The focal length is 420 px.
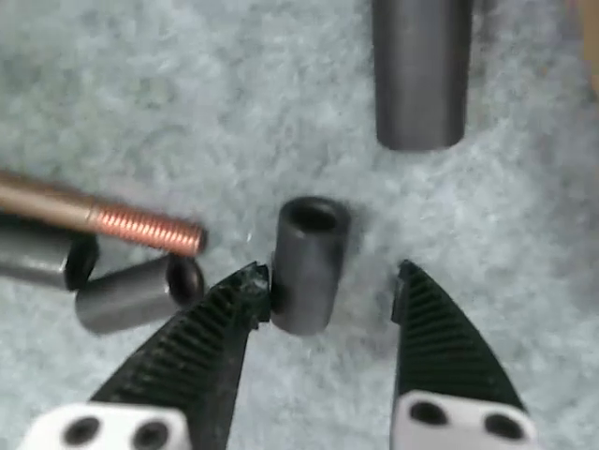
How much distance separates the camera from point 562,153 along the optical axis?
0.10 meters

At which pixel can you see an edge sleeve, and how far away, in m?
(37, 258), 0.115 m

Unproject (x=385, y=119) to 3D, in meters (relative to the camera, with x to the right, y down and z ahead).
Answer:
(0.020, -0.022, 0.094)

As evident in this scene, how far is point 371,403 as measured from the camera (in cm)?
14.9

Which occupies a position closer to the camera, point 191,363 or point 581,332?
point 191,363

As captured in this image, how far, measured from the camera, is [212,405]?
9.0 centimetres

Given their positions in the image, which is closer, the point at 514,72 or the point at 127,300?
the point at 514,72

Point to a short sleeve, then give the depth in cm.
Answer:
[132,295], 11.8 cm

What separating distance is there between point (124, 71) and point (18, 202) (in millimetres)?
50

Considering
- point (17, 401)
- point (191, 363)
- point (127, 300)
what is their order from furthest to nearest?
point (17, 401)
point (127, 300)
point (191, 363)

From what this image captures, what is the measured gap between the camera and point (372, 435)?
0.16 m

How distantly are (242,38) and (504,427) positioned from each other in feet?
0.30

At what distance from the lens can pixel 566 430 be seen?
0.487 ft

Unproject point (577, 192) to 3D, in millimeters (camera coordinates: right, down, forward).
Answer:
(68, -6, 103)

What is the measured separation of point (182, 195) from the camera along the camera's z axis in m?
0.11

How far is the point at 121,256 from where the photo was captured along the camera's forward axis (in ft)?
0.41

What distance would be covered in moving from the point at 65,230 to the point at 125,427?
67 millimetres

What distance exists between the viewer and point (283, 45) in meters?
0.09
